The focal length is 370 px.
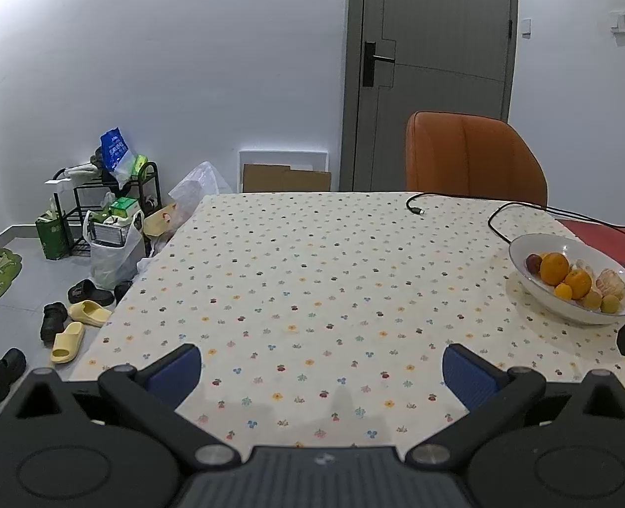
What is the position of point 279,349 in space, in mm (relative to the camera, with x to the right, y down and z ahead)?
(-31, 87, 327)

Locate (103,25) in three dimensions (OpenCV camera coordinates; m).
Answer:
(-1.145, -1.246, 1.486)

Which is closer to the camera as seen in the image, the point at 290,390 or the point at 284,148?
the point at 290,390

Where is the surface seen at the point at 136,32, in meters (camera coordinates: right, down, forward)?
(-0.934, -1.162, 1.524)

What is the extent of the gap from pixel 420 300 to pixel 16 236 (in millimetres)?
2889

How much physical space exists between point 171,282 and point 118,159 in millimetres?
1593

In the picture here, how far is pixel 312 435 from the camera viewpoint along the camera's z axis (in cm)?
24.6

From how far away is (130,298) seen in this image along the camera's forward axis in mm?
385

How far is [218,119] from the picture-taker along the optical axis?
1758 millimetres

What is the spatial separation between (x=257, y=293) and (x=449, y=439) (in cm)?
35.3

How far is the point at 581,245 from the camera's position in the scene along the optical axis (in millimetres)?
455

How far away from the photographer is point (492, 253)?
496mm

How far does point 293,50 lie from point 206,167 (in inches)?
28.24

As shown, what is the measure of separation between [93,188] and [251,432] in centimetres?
209.1

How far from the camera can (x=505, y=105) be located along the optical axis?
5.424 feet

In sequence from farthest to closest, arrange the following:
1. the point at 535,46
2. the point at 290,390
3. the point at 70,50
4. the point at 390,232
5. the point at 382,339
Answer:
the point at 70,50, the point at 535,46, the point at 390,232, the point at 382,339, the point at 290,390

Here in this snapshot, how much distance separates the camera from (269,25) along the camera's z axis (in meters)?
1.537

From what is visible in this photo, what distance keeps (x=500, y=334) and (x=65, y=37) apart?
2.396 metres

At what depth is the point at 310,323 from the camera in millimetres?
362

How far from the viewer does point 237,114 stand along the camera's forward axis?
1.746 m

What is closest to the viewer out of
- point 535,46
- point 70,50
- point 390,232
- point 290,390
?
point 290,390

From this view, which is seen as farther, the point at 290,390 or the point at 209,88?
the point at 209,88
